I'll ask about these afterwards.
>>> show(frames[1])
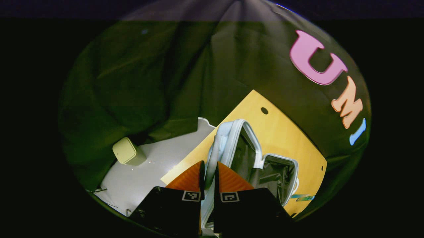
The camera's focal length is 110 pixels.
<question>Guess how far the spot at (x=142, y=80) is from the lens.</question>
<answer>38.0 cm or so.</answer>
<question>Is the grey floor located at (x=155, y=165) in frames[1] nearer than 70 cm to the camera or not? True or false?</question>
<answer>false</answer>
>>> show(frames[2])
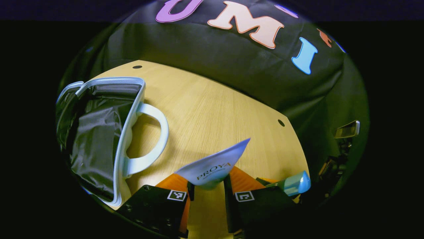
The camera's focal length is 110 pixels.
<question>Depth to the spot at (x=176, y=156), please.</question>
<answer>It's about 18.7 cm away.</answer>
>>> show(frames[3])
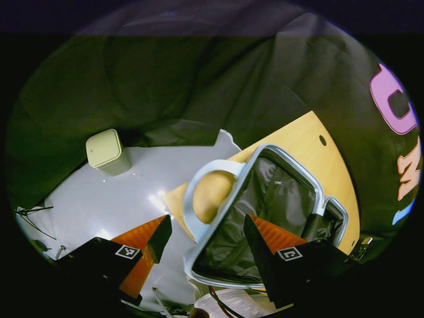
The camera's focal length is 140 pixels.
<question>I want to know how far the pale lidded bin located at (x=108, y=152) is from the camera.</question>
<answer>Its depth is about 58.8 cm.</answer>
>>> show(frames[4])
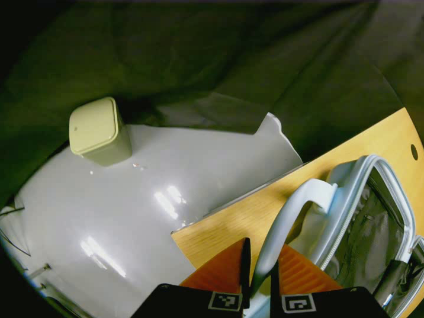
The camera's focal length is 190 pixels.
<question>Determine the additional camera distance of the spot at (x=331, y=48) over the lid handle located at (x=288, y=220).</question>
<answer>37.5 cm behind.</answer>
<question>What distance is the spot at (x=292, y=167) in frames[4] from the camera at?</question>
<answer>About 102.9 cm from the camera.</answer>
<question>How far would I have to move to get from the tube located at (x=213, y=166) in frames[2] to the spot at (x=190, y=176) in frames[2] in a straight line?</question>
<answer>Around 2.8 cm, point to point.</answer>
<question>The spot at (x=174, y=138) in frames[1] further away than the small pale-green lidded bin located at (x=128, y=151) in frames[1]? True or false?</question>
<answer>true</answer>
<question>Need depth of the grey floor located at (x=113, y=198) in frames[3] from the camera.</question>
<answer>Somewhere near 75.7 cm.</answer>
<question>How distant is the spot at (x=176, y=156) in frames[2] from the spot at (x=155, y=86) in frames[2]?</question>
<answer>29.5 cm</answer>
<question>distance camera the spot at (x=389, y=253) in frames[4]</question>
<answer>Maybe 14.9 cm.</answer>
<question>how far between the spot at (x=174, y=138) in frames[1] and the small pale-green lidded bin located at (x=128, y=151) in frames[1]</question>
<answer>My estimate is 52.8 cm.</answer>
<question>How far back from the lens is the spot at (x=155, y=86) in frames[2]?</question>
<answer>Depth: 32.6 cm.</answer>
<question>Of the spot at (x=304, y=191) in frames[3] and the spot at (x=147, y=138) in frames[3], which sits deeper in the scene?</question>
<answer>The spot at (x=147, y=138) in frames[3].</answer>
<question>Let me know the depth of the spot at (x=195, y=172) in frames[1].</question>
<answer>The depth is 10.5 cm.</answer>
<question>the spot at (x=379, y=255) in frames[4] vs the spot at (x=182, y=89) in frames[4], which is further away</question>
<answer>Probably the spot at (x=182, y=89) in frames[4].</answer>
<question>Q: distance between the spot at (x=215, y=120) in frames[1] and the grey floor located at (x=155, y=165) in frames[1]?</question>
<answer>roughly 83.8 cm</answer>
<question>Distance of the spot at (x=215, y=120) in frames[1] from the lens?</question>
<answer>Looks like 117.4 cm.</answer>
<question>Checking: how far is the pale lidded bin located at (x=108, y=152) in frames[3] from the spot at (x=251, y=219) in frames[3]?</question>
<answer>My estimate is 74.6 cm.</answer>
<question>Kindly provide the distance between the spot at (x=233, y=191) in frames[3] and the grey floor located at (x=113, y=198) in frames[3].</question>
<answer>Roughly 92.7 cm.</answer>
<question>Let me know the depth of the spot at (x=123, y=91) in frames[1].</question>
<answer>That's 33.1 cm.</answer>
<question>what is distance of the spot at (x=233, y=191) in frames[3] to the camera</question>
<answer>I'd say 20.3 cm.</answer>
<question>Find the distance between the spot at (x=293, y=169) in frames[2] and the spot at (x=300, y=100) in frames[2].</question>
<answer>Around 48.6 cm.</answer>
